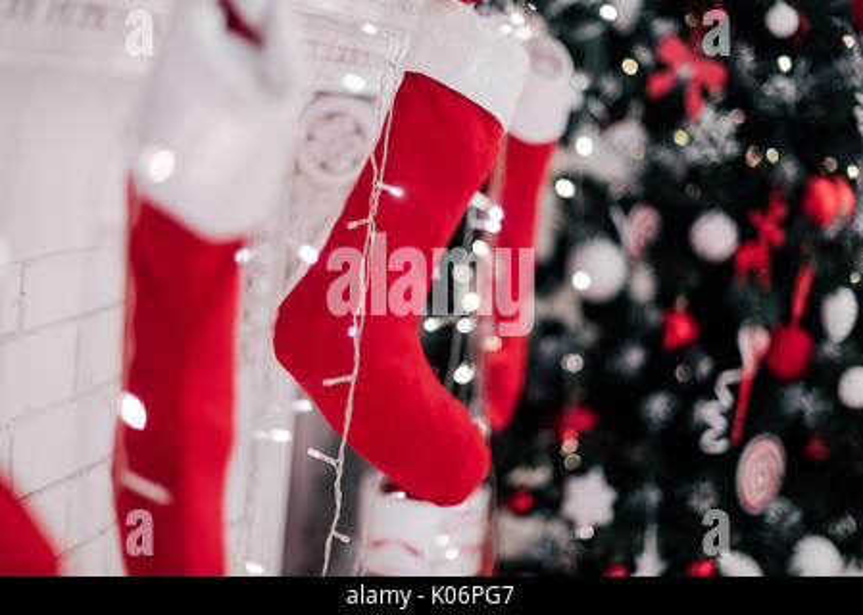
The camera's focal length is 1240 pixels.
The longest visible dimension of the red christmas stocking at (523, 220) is 40.5 centimeters.
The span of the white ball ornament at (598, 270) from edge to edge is 8.2 centimeters.
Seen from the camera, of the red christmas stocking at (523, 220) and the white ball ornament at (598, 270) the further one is the white ball ornament.
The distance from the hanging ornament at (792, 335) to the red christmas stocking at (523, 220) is 50.2 centimeters.
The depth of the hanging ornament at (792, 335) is 159.1 centimeters.
